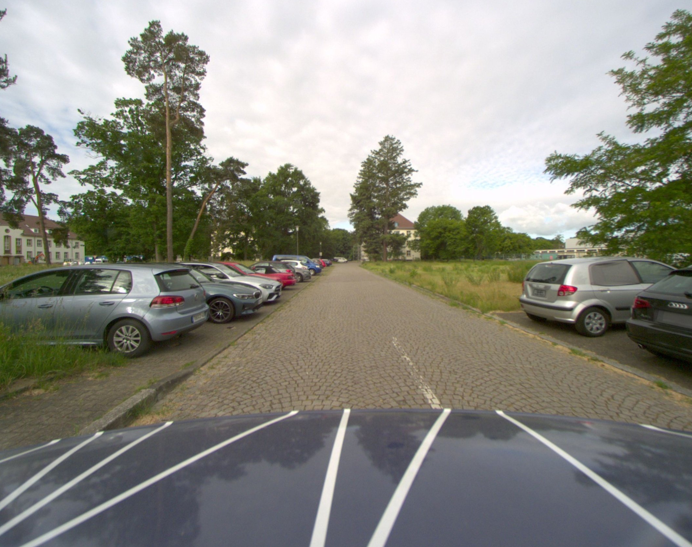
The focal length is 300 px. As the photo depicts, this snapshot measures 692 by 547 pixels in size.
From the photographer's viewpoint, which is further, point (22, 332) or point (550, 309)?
point (550, 309)

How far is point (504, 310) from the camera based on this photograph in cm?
859

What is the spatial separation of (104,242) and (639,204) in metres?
82.9

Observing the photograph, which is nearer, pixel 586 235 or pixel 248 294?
pixel 248 294

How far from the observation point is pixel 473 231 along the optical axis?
197ft

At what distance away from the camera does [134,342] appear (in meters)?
4.59

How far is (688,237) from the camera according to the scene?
830cm

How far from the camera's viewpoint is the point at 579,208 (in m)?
8.04

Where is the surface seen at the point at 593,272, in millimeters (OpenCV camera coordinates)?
(4752, -28, 5660)

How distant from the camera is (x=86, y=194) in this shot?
2494 inches

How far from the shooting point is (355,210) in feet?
239

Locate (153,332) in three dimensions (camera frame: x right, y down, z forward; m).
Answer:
(-2.98, 0.91, 4.66)

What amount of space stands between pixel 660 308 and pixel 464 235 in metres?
56.3

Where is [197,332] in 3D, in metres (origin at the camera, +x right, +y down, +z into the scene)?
(-2.73, 1.07, 5.52)

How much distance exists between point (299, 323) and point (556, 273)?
597cm

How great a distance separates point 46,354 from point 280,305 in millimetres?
7231

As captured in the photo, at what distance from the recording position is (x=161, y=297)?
492cm

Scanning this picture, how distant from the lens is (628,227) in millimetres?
7696

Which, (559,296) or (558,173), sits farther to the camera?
(558,173)

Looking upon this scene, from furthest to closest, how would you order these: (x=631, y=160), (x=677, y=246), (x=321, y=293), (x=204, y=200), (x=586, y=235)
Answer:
(x=204, y=200)
(x=321, y=293)
(x=586, y=235)
(x=631, y=160)
(x=677, y=246)

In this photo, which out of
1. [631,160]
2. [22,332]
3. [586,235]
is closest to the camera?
[22,332]

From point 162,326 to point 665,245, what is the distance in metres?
11.6

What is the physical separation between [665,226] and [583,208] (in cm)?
175
